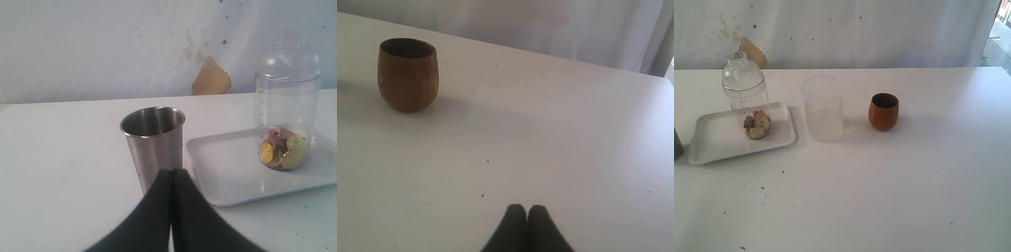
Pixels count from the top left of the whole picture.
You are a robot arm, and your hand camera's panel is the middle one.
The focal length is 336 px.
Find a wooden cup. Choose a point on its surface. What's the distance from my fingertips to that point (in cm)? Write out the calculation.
Where the fingertips would meet: at (527, 243), depth: about 12.0 cm
Wooden cup: at (409, 74), depth: about 40.6 cm
Ahead = object depth - fingertip depth = 40.6 - 12.0 = 28.6 cm
Right of the fingertips: about -13.9 cm
Down from the fingertips: about -12.3 cm
Distance = sqrt(ahead^2 + right^2 + down^2) = sqrt(28.6^2 + (-13.9)^2 + (-12.3)^2) = 34.1 cm
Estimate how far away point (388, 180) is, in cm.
34.6
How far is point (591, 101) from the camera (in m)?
0.569
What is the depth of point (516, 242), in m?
0.089
